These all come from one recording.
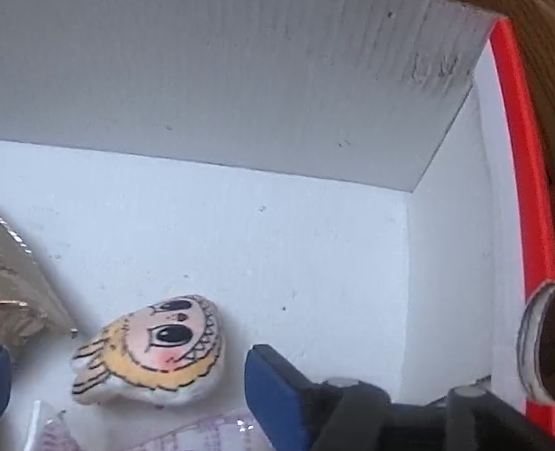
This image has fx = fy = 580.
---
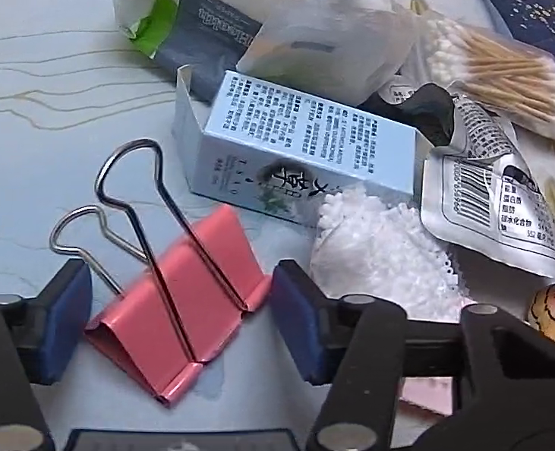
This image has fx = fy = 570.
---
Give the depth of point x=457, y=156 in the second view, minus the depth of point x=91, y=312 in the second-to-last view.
-0.029 m.

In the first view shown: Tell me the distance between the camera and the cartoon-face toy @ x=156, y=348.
Around 0.177 m.

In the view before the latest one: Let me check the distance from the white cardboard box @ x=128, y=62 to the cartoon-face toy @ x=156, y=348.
Around 0.101 m.

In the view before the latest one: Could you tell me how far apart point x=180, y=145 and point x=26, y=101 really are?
Around 0.068 m.

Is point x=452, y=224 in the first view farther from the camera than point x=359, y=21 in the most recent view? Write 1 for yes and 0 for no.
1

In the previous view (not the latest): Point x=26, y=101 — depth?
Around 0.221 m.

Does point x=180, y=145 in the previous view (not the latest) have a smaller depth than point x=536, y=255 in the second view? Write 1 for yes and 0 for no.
0

